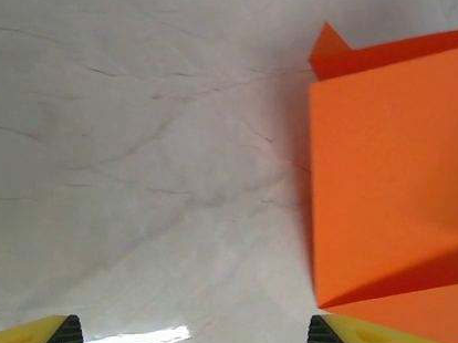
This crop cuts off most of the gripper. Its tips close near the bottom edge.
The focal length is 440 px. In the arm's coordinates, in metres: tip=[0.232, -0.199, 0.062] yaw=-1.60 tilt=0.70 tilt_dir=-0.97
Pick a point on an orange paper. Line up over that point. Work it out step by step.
Orange paper: at (412, 115)
Where the gripper would land: (107, 281)
Offset right in the picture: about 0.104 m
Offset up in the picture: about 0.051 m
Picture right, in the arm's axes = (cos(yaw), sin(yaw)) = (cos(-1.60), sin(-1.60)) = (-0.029, -1.000)
Picture up, in the arm's axes = (-sin(yaw), cos(yaw)) = (1.000, -0.029)
Move = offset right * picture right + offset up * picture up = 0.104 * (-0.029, -1.000) + 0.051 * (1.000, -0.029) = (0.048, -0.105) m
New position = tip + move = (0.232, -0.199) + (0.048, -0.105) = (0.280, -0.304) m
Length of the move = sqrt(0.048^2 + (-0.105)^2) = 0.115 m
Already lined up (within 0.02 m)? 0.115 >= 0.02, so no
